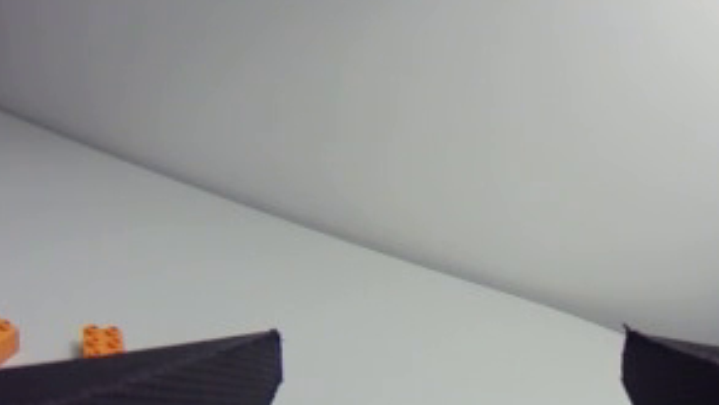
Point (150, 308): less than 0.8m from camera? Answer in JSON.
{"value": true}
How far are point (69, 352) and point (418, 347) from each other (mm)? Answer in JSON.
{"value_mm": 328}
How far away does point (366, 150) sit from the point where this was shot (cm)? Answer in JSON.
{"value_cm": 79.6}
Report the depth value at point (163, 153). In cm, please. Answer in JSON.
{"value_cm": 87.1}
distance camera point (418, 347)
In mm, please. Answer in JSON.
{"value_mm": 541}
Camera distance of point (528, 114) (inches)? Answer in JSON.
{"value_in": 28.9}
